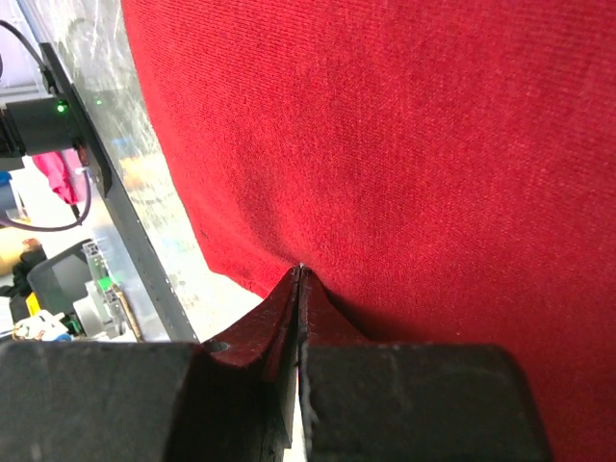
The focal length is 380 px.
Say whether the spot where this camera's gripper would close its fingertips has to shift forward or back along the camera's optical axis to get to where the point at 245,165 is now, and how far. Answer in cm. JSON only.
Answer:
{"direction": "back", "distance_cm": 3.5}

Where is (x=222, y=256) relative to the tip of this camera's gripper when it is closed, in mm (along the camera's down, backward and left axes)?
(-6, -28, 38)

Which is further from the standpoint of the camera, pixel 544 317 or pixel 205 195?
pixel 205 195

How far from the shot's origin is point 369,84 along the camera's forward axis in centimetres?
7.3

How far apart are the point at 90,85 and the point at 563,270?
0.435 metres

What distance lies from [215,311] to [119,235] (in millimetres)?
289

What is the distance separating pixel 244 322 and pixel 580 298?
69 millimetres

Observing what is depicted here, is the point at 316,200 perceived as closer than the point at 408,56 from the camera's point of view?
No

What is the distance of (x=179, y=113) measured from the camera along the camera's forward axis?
0.419 ft

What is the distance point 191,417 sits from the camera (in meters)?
0.034

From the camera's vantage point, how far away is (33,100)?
0.439 metres

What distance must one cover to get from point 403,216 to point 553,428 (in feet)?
0.183

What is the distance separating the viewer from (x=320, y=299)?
0.108 meters

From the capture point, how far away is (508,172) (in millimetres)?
62

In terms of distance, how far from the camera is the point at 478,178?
67 mm

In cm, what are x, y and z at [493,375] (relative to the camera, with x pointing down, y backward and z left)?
(1.3, -3.2, -1.5)

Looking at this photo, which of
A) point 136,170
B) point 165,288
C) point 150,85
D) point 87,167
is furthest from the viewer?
point 87,167

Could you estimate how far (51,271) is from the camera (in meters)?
1.877

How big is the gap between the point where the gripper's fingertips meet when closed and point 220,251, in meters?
0.046

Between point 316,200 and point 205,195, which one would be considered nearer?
point 316,200

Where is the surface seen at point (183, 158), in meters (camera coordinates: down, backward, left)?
(-0.027, -0.145, 0.051)

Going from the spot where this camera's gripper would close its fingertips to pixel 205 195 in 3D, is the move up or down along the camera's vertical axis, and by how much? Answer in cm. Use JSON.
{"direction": "up", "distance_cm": 3.1}

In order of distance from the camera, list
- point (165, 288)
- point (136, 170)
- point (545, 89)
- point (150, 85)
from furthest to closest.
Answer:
point (165, 288) → point (136, 170) → point (150, 85) → point (545, 89)

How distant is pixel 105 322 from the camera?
1.044 metres

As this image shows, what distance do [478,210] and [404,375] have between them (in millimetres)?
47

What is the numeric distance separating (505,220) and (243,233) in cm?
10.0

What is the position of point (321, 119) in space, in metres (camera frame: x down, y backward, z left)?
(-0.025, -0.086, -0.001)
